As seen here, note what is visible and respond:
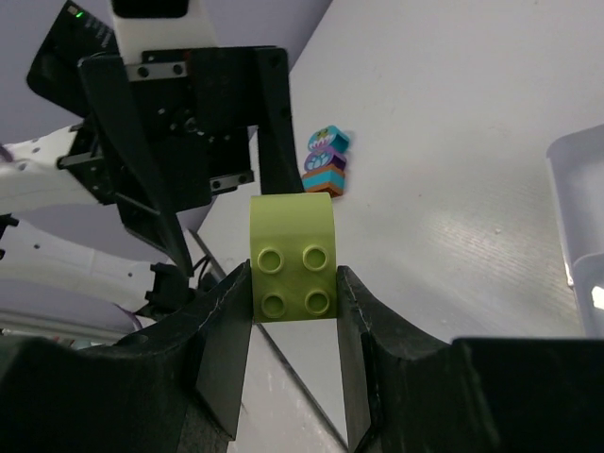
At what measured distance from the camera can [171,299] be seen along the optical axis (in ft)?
1.88

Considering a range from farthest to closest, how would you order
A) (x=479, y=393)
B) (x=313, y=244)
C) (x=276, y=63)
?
(x=276, y=63)
(x=313, y=244)
(x=479, y=393)

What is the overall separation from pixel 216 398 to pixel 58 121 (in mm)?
769

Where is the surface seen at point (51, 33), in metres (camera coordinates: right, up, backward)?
(-0.165, 0.122, -0.234)

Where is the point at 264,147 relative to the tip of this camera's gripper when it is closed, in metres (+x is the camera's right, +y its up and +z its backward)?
(-0.023, 0.067, -0.085)

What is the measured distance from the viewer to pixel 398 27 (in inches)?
24.00

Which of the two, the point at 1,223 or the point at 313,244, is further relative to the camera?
the point at 1,223

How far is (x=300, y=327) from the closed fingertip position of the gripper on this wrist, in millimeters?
381

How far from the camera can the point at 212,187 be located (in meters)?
0.26

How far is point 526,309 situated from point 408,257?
0.445 feet

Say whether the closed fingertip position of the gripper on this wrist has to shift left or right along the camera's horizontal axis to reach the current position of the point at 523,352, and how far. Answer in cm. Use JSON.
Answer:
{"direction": "right", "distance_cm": 2.4}

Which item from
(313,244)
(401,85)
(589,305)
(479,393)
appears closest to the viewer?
(479,393)

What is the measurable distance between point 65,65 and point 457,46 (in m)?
0.47

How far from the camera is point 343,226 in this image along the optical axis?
20.62 inches

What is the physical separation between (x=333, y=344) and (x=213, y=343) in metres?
0.40

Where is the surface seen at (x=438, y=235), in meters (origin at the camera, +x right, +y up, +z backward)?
(0.143, -0.012, -0.412)

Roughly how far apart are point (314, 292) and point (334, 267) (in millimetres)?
11

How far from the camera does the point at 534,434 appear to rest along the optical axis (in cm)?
2.9

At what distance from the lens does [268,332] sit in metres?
0.55

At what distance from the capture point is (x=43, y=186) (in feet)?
1.08

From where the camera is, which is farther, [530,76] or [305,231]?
[530,76]

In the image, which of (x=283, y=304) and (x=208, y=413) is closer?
(x=208, y=413)

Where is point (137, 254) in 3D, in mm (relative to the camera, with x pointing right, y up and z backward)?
(-400, -69, -857)

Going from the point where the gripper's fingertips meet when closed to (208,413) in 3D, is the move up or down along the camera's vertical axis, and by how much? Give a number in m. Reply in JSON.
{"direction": "down", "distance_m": 0.023}

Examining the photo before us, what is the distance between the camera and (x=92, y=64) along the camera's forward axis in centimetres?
17.8

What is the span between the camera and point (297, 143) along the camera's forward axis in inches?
27.38

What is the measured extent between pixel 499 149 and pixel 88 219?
77.4 cm
